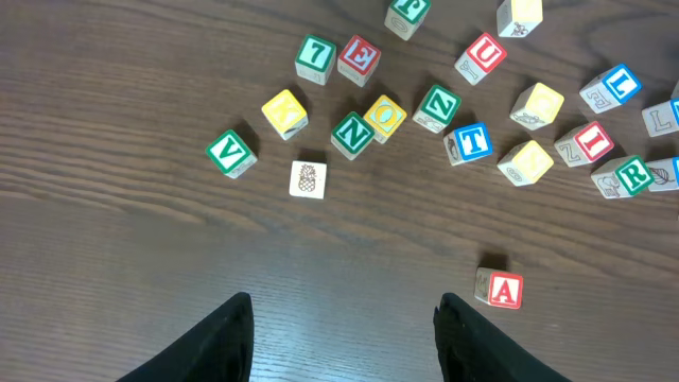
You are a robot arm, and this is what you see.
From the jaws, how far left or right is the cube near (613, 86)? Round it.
The left/right displacement of the cube near (613, 86) relative to the tool tip is 26 cm right.
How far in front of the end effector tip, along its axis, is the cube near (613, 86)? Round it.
The approach-axis offset between the TCP and the cube near (613, 86) is 27 cm.
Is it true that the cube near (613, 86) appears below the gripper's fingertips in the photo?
No.
